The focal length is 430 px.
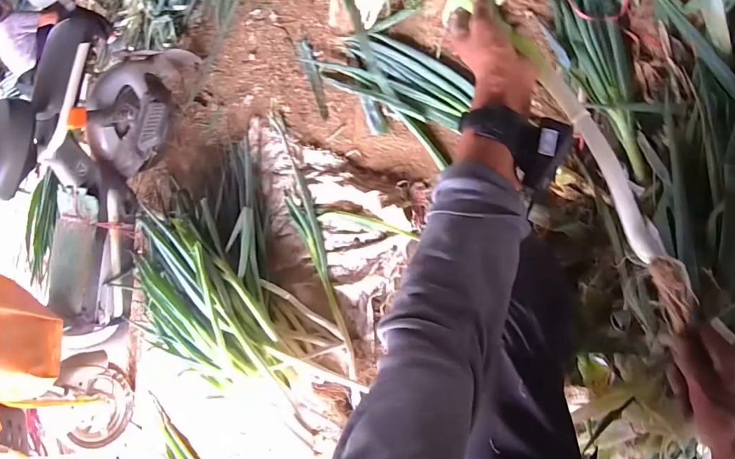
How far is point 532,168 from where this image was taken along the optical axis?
378 mm

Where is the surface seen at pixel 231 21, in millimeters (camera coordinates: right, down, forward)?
(-487, -742, 1358)

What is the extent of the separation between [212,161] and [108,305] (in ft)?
1.803

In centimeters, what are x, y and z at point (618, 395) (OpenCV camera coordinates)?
(37.8, 25.6, 53.4)

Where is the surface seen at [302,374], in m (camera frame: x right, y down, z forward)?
(-0.131, 0.302, 0.850)

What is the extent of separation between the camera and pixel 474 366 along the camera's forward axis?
0.986 feet

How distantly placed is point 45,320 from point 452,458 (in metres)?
1.027

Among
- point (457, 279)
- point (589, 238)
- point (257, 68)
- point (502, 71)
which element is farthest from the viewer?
point (257, 68)

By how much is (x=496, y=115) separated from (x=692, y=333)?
0.288 meters

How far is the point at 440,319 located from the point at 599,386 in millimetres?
435

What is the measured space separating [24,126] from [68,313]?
1.713 ft

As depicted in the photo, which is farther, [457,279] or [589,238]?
[589,238]

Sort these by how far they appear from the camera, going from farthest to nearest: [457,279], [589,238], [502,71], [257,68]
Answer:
[257,68] → [589,238] → [502,71] → [457,279]

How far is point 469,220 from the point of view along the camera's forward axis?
349 millimetres

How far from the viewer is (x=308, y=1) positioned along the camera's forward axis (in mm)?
1236

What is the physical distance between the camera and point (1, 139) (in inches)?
30.49

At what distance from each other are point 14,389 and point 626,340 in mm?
1275

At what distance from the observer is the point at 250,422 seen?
961 millimetres

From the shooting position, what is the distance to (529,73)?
0.401 m

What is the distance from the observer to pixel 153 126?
1.165 m

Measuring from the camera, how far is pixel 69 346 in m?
0.947

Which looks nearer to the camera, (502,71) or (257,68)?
(502,71)

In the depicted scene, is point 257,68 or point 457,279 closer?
point 457,279
